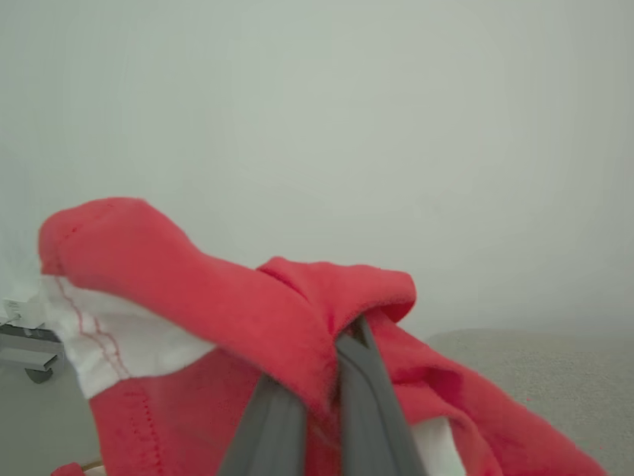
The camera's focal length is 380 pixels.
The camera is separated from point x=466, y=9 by 0.537 m.
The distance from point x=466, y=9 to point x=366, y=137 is 0.227 m.
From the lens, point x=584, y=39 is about 0.509 m away.
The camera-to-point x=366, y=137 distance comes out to 0.641 m.
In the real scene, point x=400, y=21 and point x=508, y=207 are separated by 0.336 m, point to point.
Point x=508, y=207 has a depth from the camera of 0.617 m.
